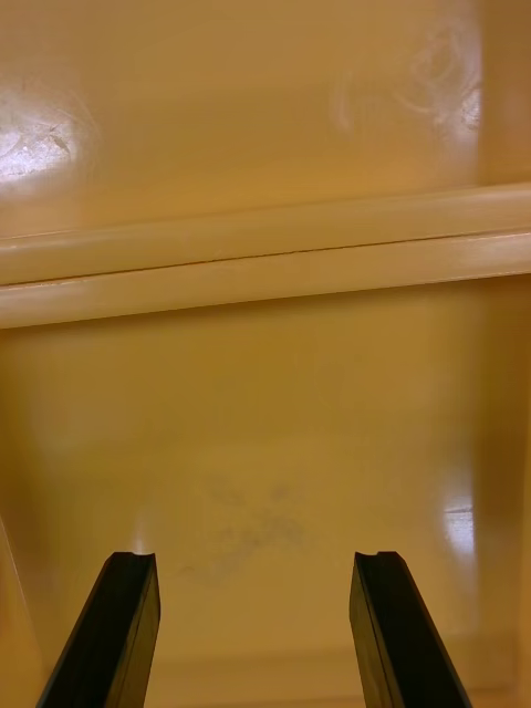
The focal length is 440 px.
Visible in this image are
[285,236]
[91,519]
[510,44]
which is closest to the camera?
[285,236]

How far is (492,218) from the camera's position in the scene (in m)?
0.146

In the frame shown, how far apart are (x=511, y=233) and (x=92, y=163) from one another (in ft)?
0.591

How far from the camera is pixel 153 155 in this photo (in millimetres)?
203

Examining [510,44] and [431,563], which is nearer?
[510,44]

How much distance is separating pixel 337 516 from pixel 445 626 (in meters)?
0.105

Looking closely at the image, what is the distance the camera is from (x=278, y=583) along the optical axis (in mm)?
259

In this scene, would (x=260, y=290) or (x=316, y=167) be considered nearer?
(x=260, y=290)

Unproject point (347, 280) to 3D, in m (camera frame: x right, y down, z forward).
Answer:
(0.032, -0.025, 0.151)

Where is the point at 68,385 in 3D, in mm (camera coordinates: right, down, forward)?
(-100, 17, 230)

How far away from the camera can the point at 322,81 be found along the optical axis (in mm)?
194

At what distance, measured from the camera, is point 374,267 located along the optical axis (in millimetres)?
150

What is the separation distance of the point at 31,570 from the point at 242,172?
0.843 feet

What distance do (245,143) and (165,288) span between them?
3.65 inches

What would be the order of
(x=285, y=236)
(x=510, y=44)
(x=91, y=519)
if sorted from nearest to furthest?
(x=285, y=236), (x=510, y=44), (x=91, y=519)

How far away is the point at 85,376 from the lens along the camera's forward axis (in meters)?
0.229

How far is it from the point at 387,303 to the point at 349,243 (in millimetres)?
80

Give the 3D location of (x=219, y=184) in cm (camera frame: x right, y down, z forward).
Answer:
(-1.7, -8.0, 20.5)

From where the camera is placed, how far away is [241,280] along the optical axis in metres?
0.152

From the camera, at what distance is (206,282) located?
0.152 m

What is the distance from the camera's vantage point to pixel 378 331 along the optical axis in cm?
22.3
